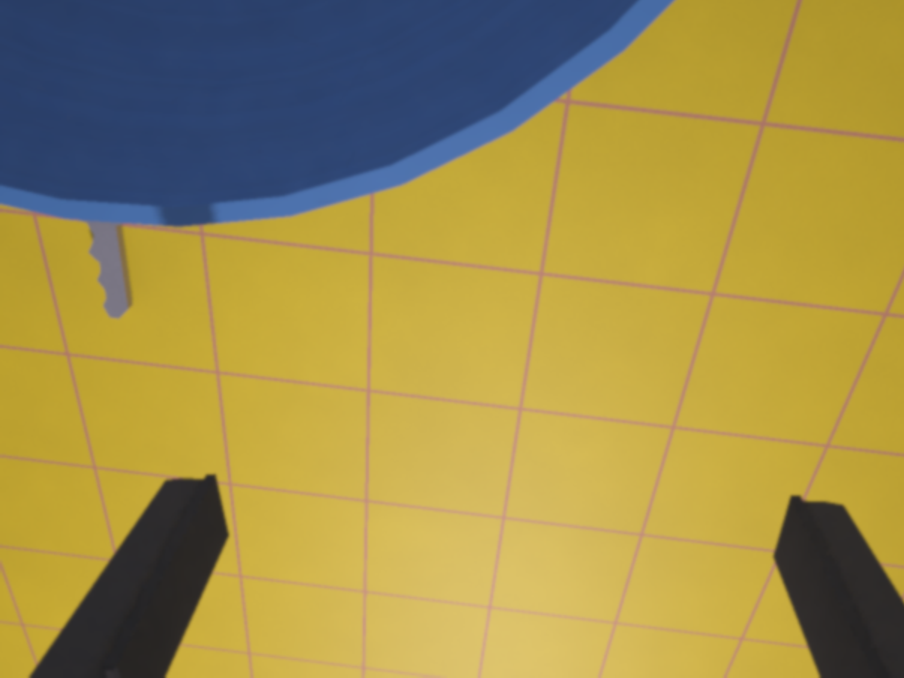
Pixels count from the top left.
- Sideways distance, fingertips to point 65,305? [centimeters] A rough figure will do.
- 11 cm to the left
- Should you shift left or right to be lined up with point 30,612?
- left
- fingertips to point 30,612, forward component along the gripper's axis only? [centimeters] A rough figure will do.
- 8 cm
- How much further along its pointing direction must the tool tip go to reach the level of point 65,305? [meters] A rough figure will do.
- 0.07 m
